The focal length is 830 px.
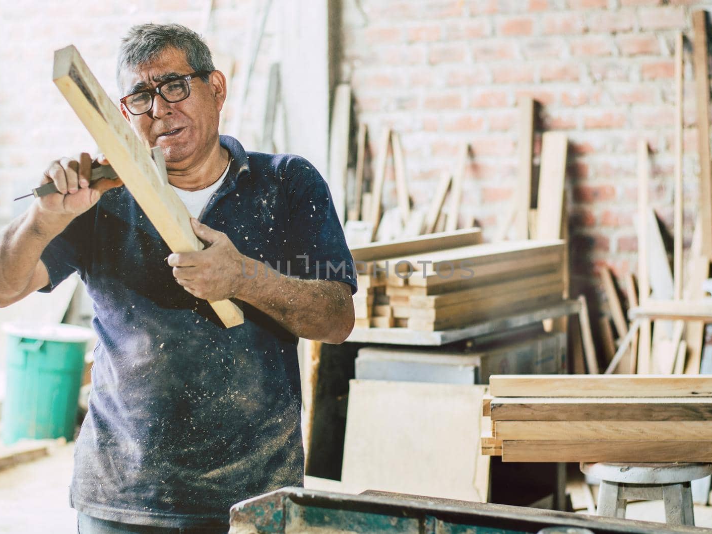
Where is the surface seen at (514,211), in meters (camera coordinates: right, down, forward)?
(0.85, -0.30, 4.48)

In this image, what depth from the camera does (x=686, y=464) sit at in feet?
7.36

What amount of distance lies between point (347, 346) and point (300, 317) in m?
2.00

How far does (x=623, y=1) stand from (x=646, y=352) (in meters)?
1.80

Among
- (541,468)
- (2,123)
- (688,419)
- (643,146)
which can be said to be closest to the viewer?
(688,419)

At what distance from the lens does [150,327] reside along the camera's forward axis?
5.75 feet

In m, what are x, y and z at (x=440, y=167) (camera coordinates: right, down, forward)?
(0.48, -0.56, 4.68)

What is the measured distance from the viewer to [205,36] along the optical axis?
16.3 ft

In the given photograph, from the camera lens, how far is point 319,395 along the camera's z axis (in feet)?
11.7

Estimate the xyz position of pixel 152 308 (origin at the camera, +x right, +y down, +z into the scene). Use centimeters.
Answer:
(-43, 9, 176)

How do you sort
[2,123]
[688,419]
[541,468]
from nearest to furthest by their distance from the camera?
[688,419], [541,468], [2,123]

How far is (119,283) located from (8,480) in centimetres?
294

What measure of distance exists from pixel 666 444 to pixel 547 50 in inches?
111

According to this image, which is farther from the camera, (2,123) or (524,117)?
(2,123)

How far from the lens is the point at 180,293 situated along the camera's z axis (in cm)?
177

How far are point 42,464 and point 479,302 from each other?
8.41ft

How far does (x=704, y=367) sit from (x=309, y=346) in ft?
5.98

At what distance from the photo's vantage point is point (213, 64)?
72.1 inches

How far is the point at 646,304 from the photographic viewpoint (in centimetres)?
377

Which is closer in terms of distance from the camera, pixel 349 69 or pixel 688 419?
pixel 688 419

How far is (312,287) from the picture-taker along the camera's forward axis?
1736mm

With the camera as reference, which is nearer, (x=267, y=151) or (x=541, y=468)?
(x=541, y=468)

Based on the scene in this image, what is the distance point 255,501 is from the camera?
4.00 ft
